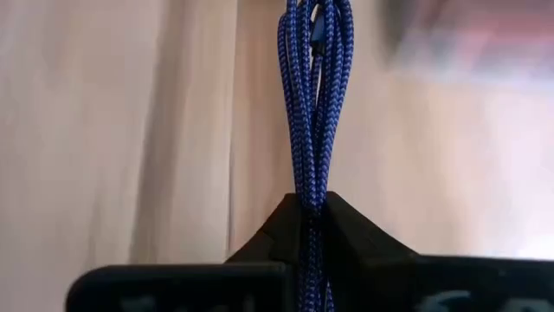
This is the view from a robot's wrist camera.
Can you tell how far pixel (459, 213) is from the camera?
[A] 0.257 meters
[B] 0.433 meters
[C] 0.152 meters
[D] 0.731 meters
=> [C] 0.152 meters
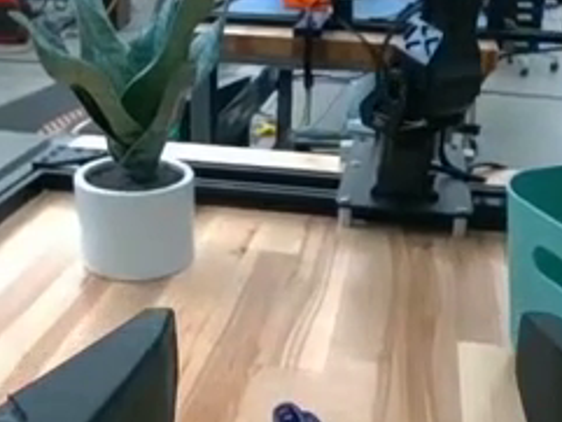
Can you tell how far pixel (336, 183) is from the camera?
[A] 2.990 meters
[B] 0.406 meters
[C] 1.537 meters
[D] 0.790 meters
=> [D] 0.790 meters
